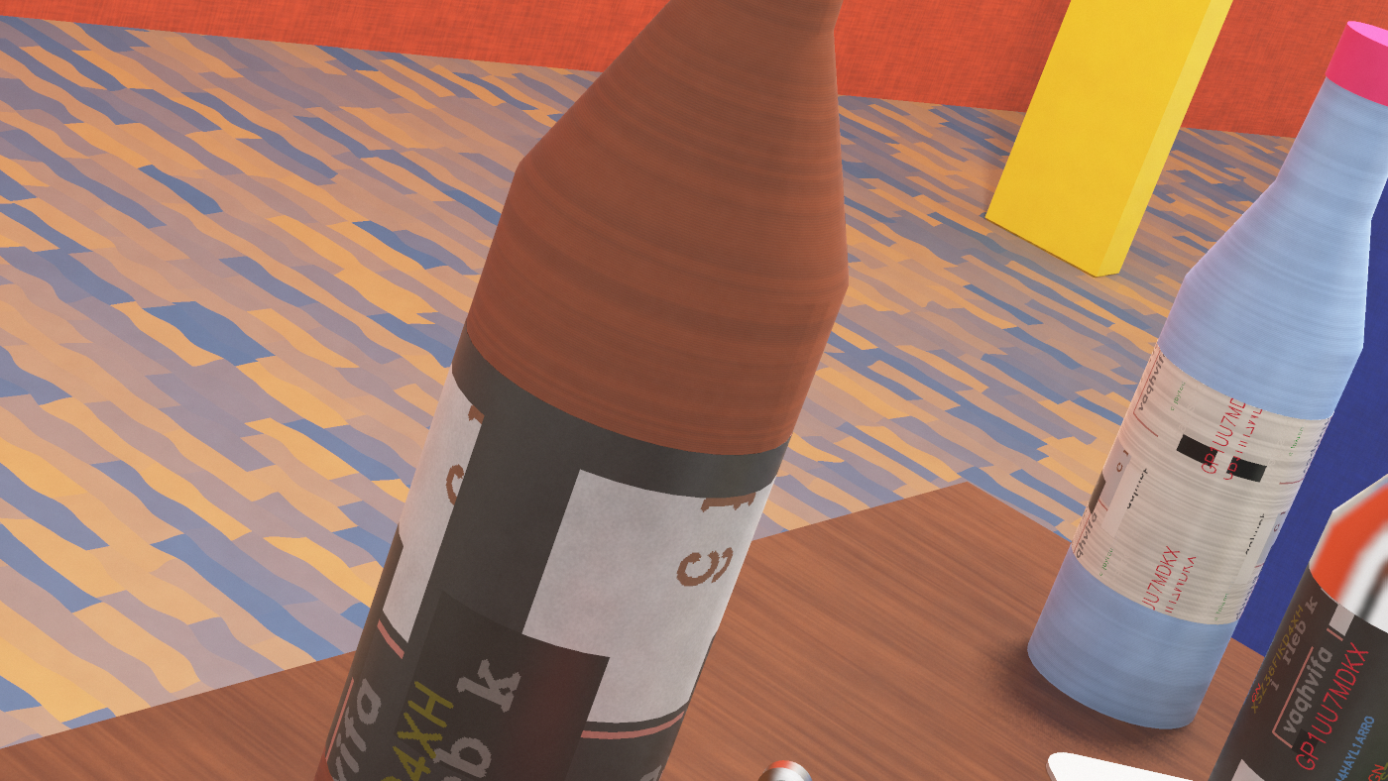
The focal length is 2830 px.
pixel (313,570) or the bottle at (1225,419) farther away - pixel (313,570)
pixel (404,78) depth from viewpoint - 3.77 m
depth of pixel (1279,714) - 0.81 m
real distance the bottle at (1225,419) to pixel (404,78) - 2.98 m
